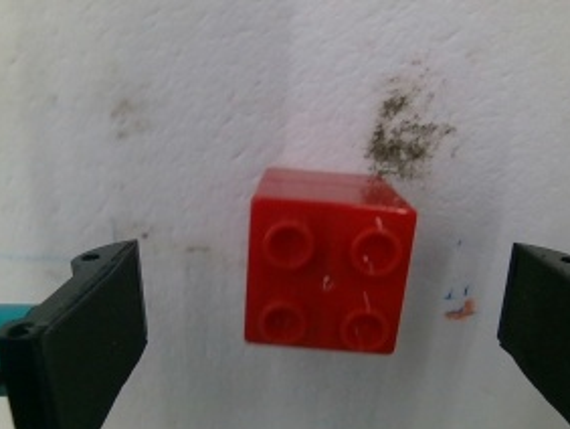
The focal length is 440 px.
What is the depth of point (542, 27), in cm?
10.5
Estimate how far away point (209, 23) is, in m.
0.108
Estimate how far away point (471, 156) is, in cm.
11.4
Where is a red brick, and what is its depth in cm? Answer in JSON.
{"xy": [330, 262], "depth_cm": 8.8}
